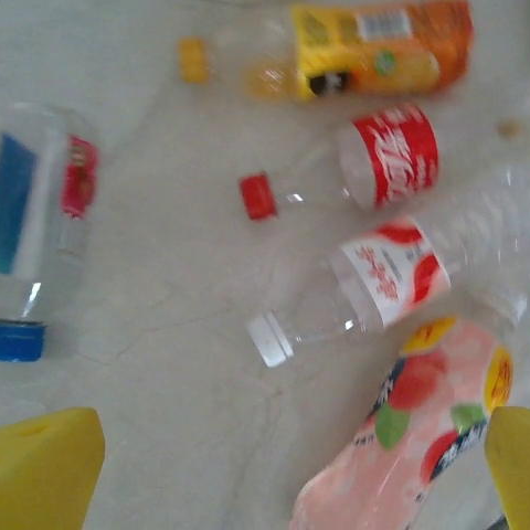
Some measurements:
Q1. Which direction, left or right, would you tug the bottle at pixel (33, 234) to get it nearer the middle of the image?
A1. right

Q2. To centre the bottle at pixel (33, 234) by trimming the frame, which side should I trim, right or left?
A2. right

